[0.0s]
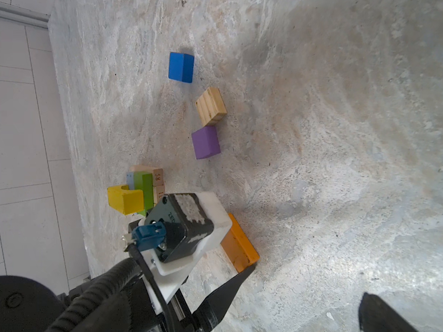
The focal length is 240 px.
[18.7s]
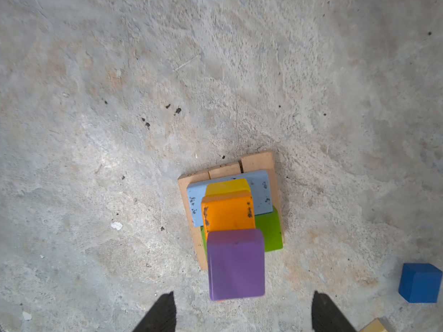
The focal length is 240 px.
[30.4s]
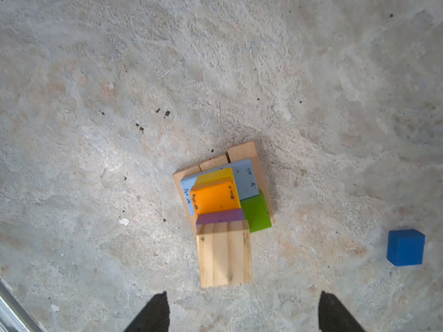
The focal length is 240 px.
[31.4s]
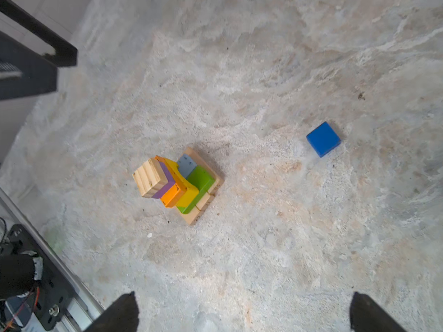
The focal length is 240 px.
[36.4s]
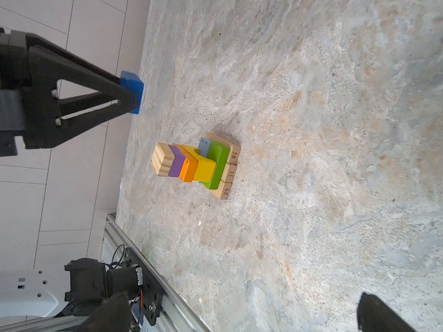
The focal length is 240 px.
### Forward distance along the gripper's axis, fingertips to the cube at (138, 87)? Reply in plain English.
Around 179 mm forward.

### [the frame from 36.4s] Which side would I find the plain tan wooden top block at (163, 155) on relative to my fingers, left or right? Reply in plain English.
The plain tan wooden top block at (163, 155)? left.

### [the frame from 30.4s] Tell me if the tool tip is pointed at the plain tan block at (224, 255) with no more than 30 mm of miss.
Yep

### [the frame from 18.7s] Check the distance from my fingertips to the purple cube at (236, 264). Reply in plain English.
Around 28 mm, I'd say.

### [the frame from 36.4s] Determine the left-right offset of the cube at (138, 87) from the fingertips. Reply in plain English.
It comes to 96 mm left.

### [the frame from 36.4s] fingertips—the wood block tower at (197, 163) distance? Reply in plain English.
Something like 239 mm.

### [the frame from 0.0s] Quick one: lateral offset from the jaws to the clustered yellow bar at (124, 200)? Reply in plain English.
It comes to 161 mm left.

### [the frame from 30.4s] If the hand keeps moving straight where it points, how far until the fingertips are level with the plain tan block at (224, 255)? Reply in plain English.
Looks like 38 mm.

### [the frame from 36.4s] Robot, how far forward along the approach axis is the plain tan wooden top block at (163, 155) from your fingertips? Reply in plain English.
213 mm more.

